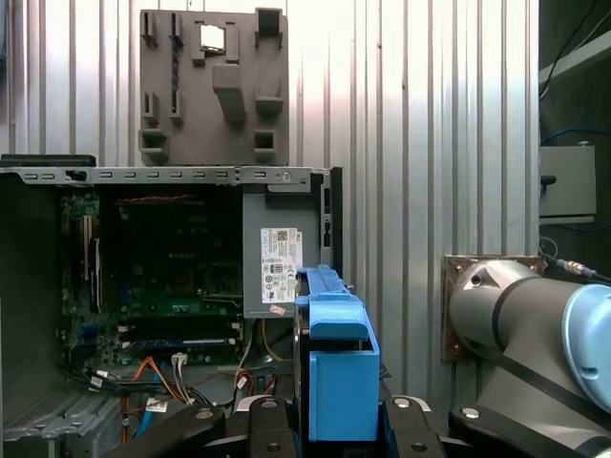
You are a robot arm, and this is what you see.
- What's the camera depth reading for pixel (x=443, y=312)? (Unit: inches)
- 22.7 inches
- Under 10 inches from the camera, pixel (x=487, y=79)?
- No
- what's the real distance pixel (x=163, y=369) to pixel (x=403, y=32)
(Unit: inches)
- 23.3 inches
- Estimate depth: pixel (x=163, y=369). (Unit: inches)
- 19.3 inches
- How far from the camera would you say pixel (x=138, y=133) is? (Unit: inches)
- 19.3 inches
